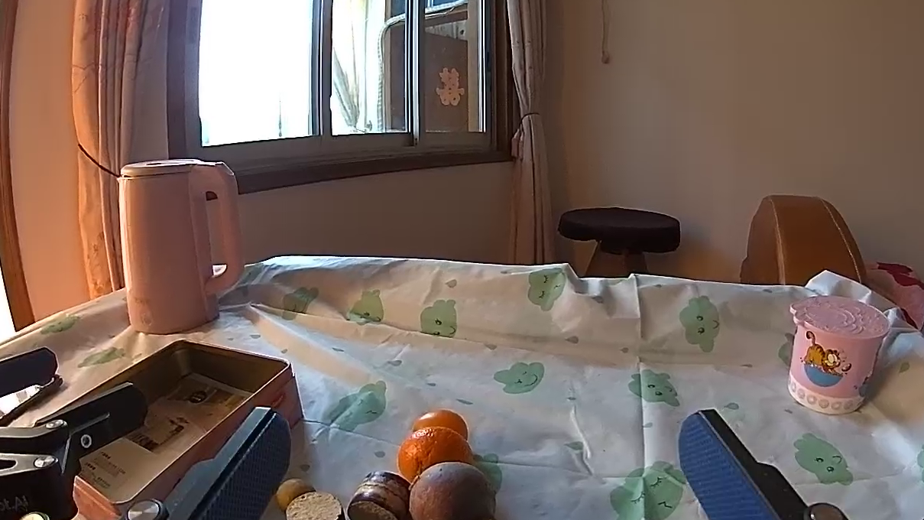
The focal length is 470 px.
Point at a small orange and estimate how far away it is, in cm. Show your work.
Location: (442, 417)
Opposite edges: (417, 418), (467, 425)
Size in pixels = √((467 - 417)² + (425 - 418)²) = 50 px
Physical size ≈ 3.5 cm
Depth = focal length × physical size / size in pixels = 470 × 3.5 / 50 = 32.9 cm
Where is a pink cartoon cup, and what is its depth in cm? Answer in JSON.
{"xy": [841, 334], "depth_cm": 30.7}
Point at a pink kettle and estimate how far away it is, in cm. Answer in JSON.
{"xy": [174, 289], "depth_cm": 50.2}
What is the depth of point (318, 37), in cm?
147.5
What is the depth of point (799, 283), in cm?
105.7
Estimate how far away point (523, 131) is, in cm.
243.2
